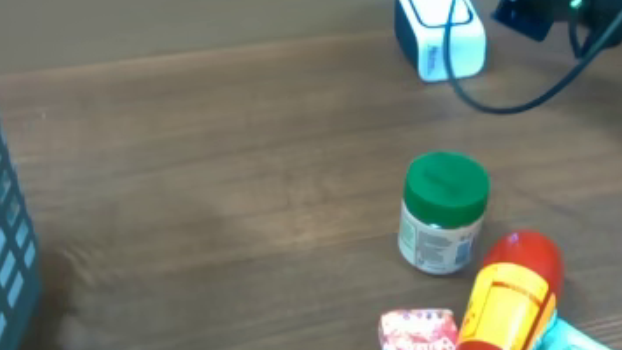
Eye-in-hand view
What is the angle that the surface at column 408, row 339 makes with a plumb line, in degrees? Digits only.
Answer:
87
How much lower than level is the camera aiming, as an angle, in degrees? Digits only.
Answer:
41
